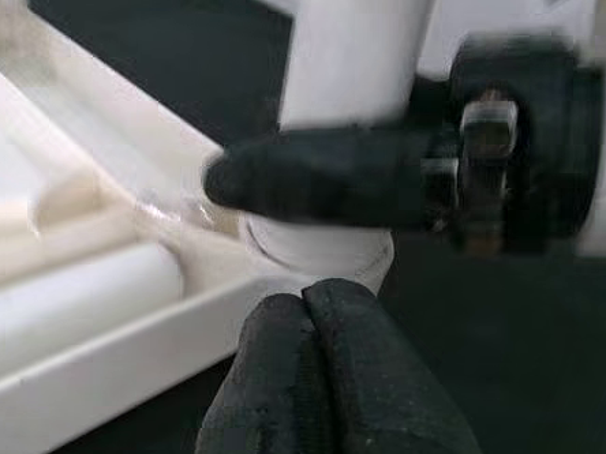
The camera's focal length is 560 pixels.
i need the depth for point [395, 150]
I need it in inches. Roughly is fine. 6 in from the camera.
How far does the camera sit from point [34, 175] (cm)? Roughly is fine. Its depth is about 28 cm.
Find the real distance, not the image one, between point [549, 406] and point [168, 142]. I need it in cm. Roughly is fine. Looks like 22 cm.
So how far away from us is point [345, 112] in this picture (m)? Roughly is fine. Approximately 0.16 m.
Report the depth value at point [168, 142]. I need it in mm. That's 295 mm.
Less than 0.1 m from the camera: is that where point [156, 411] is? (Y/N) N
